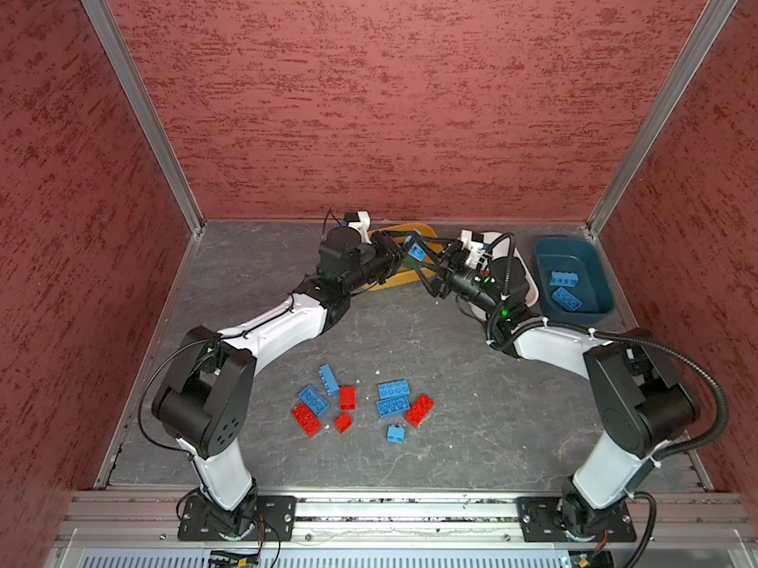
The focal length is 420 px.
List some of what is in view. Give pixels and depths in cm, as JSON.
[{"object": "red lego brick small", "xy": [344, 421], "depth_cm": 86.1}, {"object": "blue lego brick in bin", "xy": [561, 278], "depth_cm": 108.5}, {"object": "red lego brick upright", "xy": [348, 393], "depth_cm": 90.7}, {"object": "blue lego brick", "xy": [310, 397], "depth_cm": 89.4}, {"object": "blue lego brick slim", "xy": [329, 377], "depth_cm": 90.9}, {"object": "red lego brick long", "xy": [310, 422], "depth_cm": 85.5}]
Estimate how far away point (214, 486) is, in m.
0.588
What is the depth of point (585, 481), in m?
0.642
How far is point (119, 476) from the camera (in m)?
0.812
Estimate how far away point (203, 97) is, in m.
0.971
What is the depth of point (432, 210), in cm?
124.1
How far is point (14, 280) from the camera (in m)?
0.649
